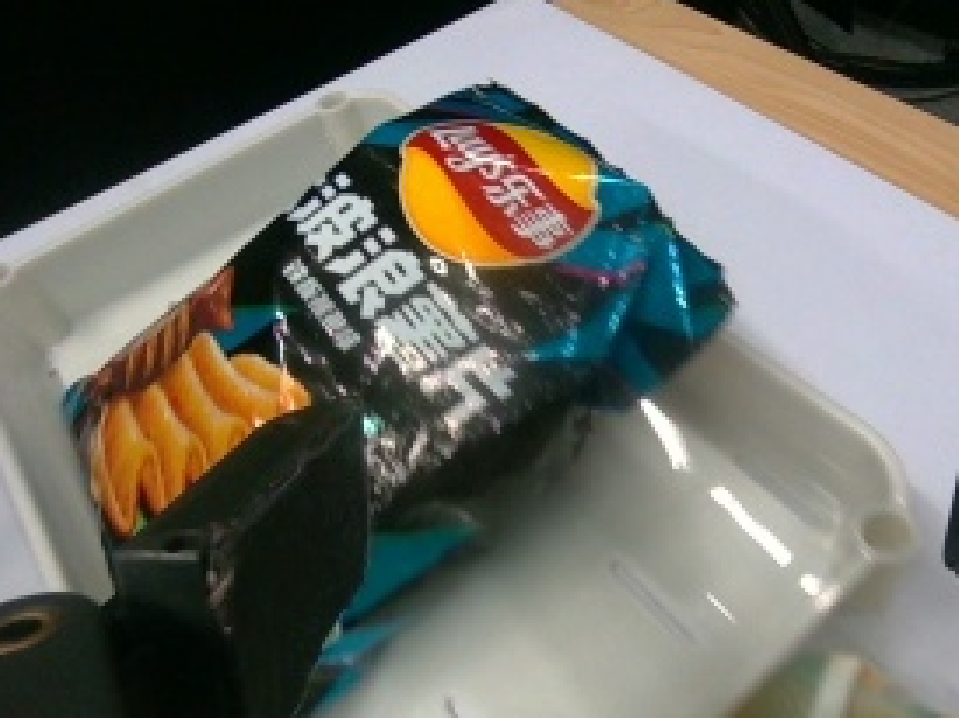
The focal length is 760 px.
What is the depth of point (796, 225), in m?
0.325
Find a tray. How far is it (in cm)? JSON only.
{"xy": [593, 639], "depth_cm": 22.7}
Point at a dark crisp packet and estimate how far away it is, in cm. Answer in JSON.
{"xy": [474, 295], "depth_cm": 20.6}
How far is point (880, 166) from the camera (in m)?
0.372
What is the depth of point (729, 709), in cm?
20.8
